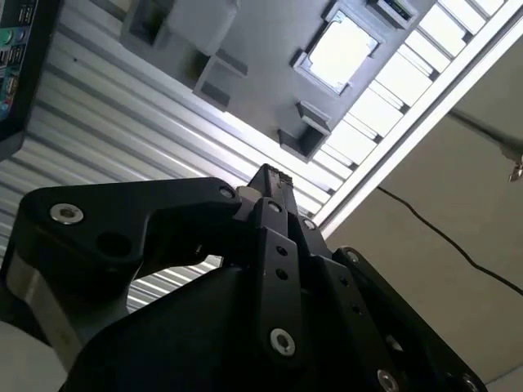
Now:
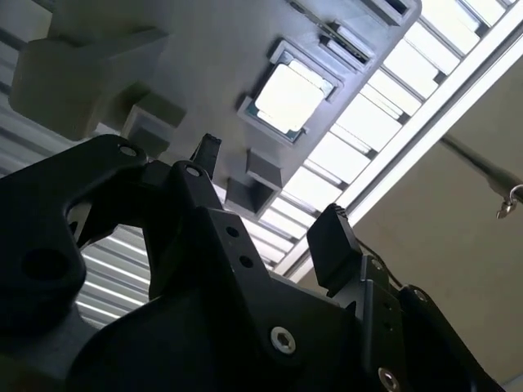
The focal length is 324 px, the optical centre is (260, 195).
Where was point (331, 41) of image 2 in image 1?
[380, 0]
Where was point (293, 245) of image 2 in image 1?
[330, 196]
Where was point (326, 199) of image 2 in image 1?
[362, 152]
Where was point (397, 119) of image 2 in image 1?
[428, 76]
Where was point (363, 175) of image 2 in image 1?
[394, 130]
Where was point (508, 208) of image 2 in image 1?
[520, 172]
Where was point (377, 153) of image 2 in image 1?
[409, 107]
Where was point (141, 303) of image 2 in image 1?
hidden
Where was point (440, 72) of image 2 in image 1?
[467, 32]
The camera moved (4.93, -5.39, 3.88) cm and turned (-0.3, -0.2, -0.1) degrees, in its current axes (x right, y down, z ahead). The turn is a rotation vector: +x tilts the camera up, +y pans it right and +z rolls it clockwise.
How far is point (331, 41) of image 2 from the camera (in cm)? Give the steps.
Match in image 1: (380, 0)
Lens distortion: small
Corrected for the turn = (380, 0) rotated by (0.3, 0.2, 0.1) degrees = (382, -2)
Disparity in x = 382 - 331 = 51 px
Pixels from centre = 382 - 260 = 122 px
Depth = (focal length × move right - pixels from centre × move ahead) / disparity = (324 × 4.93 - 122 × 3.88) / 51 = (1597.32 - 473.36) / 51 = 1123.96 / 51 = 22.0 cm
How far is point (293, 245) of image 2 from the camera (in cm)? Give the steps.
Match in image 1: (330, 196)
Lens distortion: small
Corrected for the turn = (330, 196) rotated by (0.3, 0.2, 0.1) degrees = (331, 194)
Disparity in y = 194 - 245 = -51 px
Pixels from centre = 194 - 195 = -1 px
Depth = (focal length × move down - pixels from centre × move ahead) / disparity = (324 × (-5.39) - (-1) × 3.88) / (-51) = (-1746.36 - (-3.88)) / (-51) = -1742.48 / (-51) = 34.2 cm
